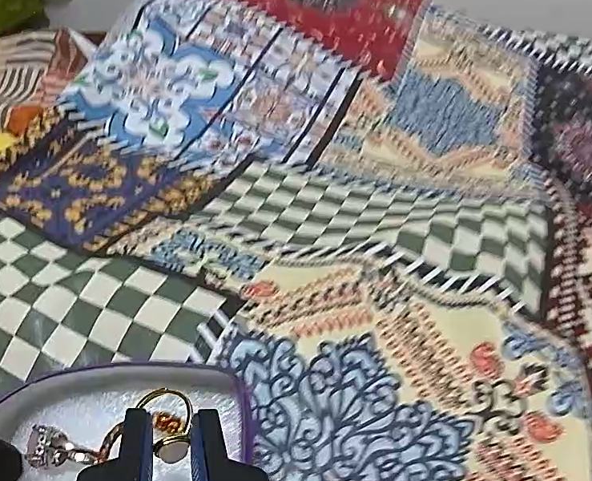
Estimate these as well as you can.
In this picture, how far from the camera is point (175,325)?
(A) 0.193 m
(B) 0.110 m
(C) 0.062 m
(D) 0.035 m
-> A
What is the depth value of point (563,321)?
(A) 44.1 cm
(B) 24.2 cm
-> B
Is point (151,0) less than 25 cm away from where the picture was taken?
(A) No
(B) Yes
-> A
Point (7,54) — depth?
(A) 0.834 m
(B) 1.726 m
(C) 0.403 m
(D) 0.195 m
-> A
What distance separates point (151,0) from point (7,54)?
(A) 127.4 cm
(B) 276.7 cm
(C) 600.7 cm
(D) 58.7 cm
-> D
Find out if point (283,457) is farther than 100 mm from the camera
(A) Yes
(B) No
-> A
